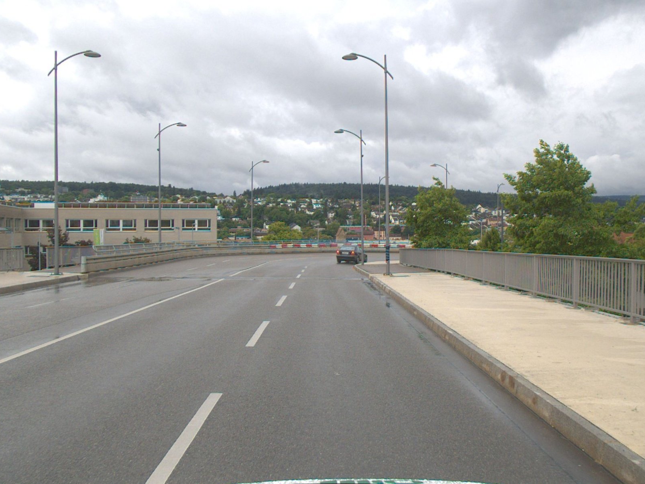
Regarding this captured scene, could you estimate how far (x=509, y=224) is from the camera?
98.6ft

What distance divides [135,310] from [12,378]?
7029 millimetres

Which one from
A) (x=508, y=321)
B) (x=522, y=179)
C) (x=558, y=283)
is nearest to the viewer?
(x=508, y=321)

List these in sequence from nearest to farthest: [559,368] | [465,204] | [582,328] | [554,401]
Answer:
[554,401] < [559,368] < [582,328] < [465,204]

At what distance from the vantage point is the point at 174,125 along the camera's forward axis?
43037mm

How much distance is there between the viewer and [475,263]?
70.9 ft

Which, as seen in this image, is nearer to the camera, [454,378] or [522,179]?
[454,378]

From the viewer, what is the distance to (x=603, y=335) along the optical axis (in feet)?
29.5

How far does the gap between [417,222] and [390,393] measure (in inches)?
1297

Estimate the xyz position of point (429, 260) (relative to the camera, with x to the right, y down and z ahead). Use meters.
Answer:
(5.12, 0.83, 30.87)

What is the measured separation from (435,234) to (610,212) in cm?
1093

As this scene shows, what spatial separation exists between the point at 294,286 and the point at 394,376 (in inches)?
560

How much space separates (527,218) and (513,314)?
18496 millimetres

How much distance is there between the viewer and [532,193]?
96.1ft

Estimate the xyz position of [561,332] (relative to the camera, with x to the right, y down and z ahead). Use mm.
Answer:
(3473, 1249, 9399)

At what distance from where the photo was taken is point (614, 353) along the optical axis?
7552mm

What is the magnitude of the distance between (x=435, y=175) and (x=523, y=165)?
9845 mm

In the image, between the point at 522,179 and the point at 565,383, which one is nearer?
the point at 565,383

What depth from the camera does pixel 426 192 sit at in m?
38.8

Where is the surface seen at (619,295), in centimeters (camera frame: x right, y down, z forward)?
(511, 88, 1110)

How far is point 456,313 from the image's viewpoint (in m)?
12.1

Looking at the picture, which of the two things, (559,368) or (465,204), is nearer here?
(559,368)

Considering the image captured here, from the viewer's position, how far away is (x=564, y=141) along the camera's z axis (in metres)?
27.9
